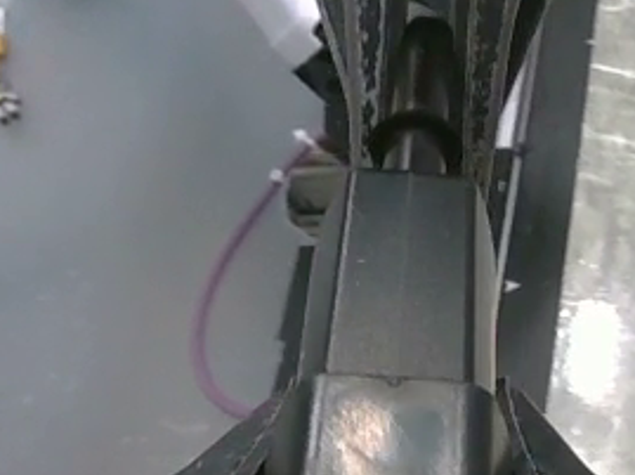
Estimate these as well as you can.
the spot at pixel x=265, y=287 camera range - 58.3cm
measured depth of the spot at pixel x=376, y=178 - 12.5cm
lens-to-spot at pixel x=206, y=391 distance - 55.9cm
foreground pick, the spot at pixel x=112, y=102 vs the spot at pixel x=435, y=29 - The spot at pixel x=435, y=29
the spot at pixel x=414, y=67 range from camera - 13.9cm
